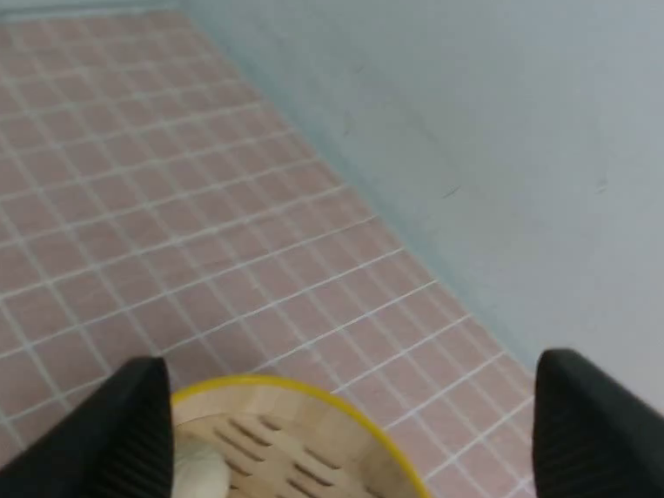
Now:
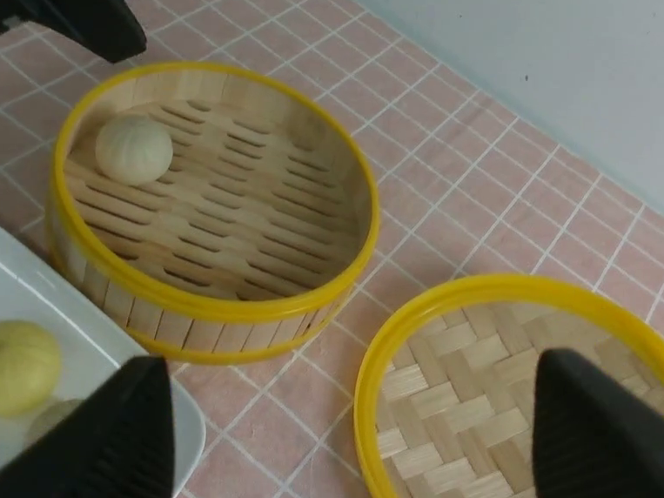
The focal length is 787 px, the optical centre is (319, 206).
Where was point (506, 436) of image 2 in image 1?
out of view
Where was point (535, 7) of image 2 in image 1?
[657, 355]
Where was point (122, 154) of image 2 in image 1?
[173, 494]
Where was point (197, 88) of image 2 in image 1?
[269, 405]
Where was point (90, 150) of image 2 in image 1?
hidden
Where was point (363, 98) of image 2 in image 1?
[451, 425]
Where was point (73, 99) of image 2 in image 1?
hidden
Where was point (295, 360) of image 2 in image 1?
out of view
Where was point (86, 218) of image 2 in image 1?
out of view
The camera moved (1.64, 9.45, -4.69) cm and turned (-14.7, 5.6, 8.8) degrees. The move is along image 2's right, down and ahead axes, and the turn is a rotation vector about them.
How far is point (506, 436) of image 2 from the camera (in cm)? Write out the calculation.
Same point in image 1: out of view, so can't triangulate
Depth ≈ 51.8 cm
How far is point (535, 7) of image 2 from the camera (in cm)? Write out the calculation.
Same point in image 1: (657, 355)
Lens distortion: small
Without the rotation = (657, 355) rotated by (14.7, -5.6, -8.8) degrees = (570, 105)
Disparity in y = 105 - 7 = 98 px
Pixels from centre = 105 - 206 = -101 px
Depth = (focal length · move down - pixels from centre · move ahead) / disparity = (787 · 9.45 - (-101) · (-4.69)) / 98 = (7437.15 - 473.69) / 98 = 6963.46 / 98 = 71.1 cm
